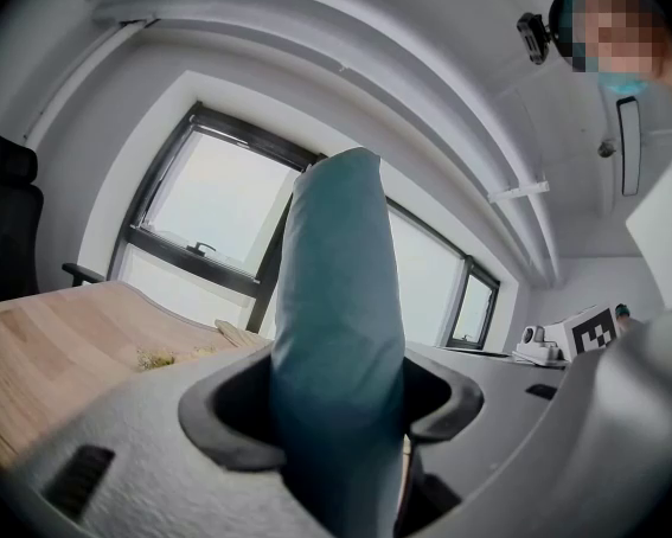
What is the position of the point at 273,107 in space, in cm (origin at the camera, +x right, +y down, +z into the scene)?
(-32.4, -83.1, 68.1)

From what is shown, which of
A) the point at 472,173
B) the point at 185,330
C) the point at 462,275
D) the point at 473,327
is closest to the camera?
the point at 185,330

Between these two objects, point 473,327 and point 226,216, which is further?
point 473,327

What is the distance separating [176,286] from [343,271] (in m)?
1.171

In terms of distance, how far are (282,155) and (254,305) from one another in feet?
2.935

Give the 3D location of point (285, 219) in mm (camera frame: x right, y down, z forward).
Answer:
(-284, -273, 945)

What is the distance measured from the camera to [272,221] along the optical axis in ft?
3.313

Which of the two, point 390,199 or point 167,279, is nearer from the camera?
point 167,279

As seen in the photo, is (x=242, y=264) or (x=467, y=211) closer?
(x=242, y=264)

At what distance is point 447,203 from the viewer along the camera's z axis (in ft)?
3.477

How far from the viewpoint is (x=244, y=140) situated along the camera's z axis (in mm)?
840

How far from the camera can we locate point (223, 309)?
3.032ft

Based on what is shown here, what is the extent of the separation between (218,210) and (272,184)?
1.176 ft

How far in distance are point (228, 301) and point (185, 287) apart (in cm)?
26.5

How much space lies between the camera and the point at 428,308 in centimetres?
152.2

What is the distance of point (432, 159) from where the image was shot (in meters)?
0.964

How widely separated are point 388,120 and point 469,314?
6.891 feet

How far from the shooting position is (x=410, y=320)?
1.446m

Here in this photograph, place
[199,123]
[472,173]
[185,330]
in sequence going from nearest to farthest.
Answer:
[185,330] → [199,123] → [472,173]

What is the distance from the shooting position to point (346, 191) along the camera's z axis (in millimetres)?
98

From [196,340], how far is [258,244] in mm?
645

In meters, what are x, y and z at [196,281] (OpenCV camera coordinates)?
(-0.787, 0.083, 0.855)

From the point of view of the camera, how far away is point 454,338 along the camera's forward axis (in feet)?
5.256
